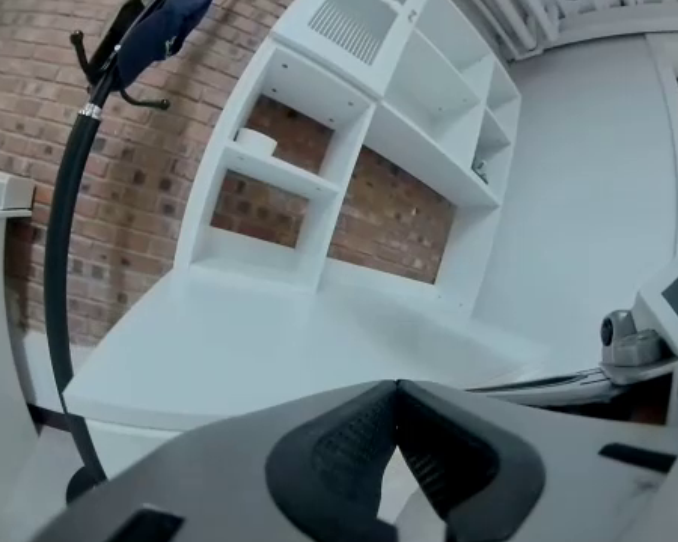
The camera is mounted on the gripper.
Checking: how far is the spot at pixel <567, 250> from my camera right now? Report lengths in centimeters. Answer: approx. 74.2 cm
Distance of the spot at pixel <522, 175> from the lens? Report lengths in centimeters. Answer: approx. 99.1 cm
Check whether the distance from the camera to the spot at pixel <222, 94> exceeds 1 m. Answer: no
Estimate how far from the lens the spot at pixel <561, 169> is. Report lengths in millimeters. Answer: approx. 790 mm
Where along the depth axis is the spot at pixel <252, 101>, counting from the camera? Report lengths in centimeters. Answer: approx. 51.9 cm
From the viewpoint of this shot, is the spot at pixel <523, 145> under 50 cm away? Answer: no
